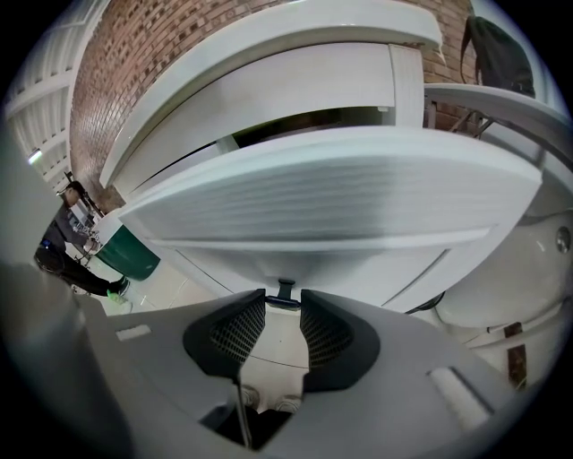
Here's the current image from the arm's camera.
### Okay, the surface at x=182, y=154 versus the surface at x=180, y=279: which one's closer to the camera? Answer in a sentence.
The surface at x=182, y=154 sits closer.

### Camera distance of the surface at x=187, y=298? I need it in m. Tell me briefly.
Maybe 0.727 m.

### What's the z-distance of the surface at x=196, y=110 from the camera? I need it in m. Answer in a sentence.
It's about 0.166 m away.

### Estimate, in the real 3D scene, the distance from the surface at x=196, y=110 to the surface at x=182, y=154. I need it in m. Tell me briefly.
About 0.102 m apart.

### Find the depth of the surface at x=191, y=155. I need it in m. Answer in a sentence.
It's roughly 0.229 m from the lens.

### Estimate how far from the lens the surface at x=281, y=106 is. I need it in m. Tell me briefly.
Approximately 0.160 m.

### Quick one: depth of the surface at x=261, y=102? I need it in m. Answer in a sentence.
It's about 0.158 m away.

